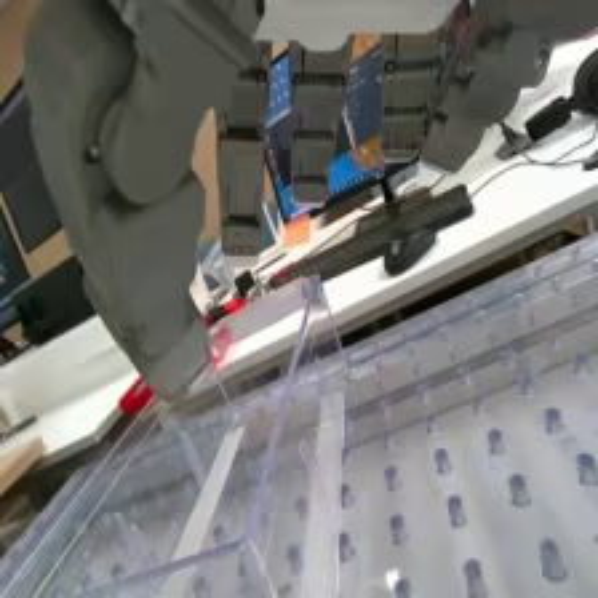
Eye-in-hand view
Q1. Who's closer to the camera, the spot at (84, 393) or the spot at (575, 329)?
A1. The spot at (575, 329).

Q2. Who's closer to the camera, the spot at (580, 292) or the spot at (214, 228)?
A2. The spot at (580, 292).

Q3. Who's closer to the camera, the spot at (564, 348) or the spot at (54, 351)?
A3. The spot at (564, 348).

Q4. What's the depth to the spot at (449, 431) in cm?
A4. 20.1 cm.

